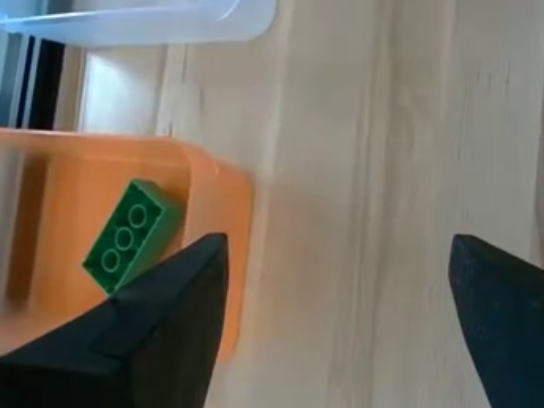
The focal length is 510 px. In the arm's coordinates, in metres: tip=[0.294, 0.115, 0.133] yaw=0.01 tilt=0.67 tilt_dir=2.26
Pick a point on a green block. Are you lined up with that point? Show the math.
Green block: pixel (142, 227)
Spot straight below the gripper: (462, 255)
Gap right in the image: about -0.172 m
Gap up in the image: about 0.015 m
Image right, in the arm's axes = (cos(yaw), sin(yaw)) = (cos(0.01), sin(0.01)) = (1.000, 0.010)
Image up, in the arm's axes = (-sin(yaw), cos(yaw)) = (-0.010, 1.000)
Move = gap right * image right + gap up * image up = -0.172 * (1.000, 0.010) + 0.015 * (-0.010, 1.000) = (-0.172, 0.013) m
Goal = tip + move = (0.294, 0.115) + (-0.172, 0.013) = (0.122, 0.128) m
Length of the move = sqrt((-0.172)^2 + 0.013^2) = 0.172 m
Lined up (within 0.02 m)? 0.172 >= 0.02, so no
